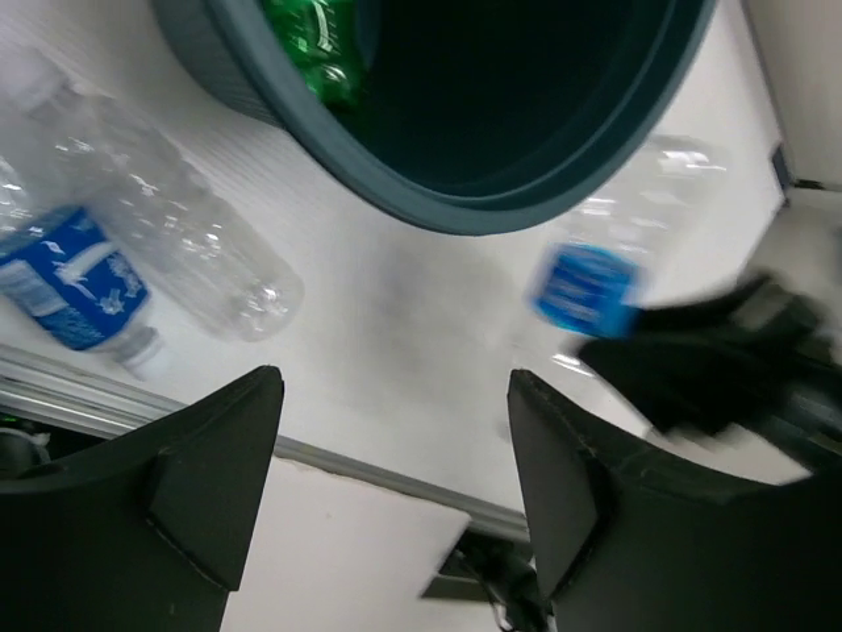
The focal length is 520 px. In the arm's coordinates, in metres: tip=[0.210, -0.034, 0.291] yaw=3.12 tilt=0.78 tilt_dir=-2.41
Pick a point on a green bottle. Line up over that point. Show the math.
Green bottle: at (313, 29)
Where the gripper would land: (188, 232)
Error right in the picture ≈ 0.100 m
Error up in the picture ≈ 0.124 m
Picture right, in the arm's axes = (cos(yaw), sin(yaw)) = (cos(3.12), sin(3.12)) = (-1.000, 0.022)
Picture up, in the arm's axes = (-sin(yaw), cos(yaw)) = (-0.022, -1.000)
Move = error right * picture right + error up * picture up = 0.100 * (-1.000, 0.022) + 0.124 * (-0.022, -1.000) = (-0.103, -0.122) m
Goal = tip + move = (0.210, -0.034) + (-0.103, -0.122) = (0.107, -0.156) m
Length of the move = sqrt((-0.103)^2 + (-0.122)^2) = 0.160 m
Already lined up (within 0.02 m)? 0.160 >= 0.02, so no
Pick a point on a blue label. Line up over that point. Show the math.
Blue label: at (71, 279)
Where the gripper would land: (188, 232)
Error right in the picture ≈ -0.070 m
Error up in the picture ≈ -0.015 m
Picture right, in the arm's axes = (cos(yaw), sin(yaw)) = (cos(3.12), sin(3.12)) = (-1.000, 0.022)
Picture up, in the arm's axes = (-sin(yaw), cos(yaw)) = (-0.022, -1.000)
Move = error right * picture right + error up * picture up = -0.070 * (-1.000, 0.022) + (-0.015) * (-0.022, -1.000) = (0.070, 0.013) m
Goal = tip + move = (0.210, -0.034) + (0.070, 0.013) = (0.280, -0.021) m
Length of the move = sqrt(0.070^2 + 0.013^2) = 0.071 m
Already lined up (within 0.02 m)? 0.071 >= 0.02, so no
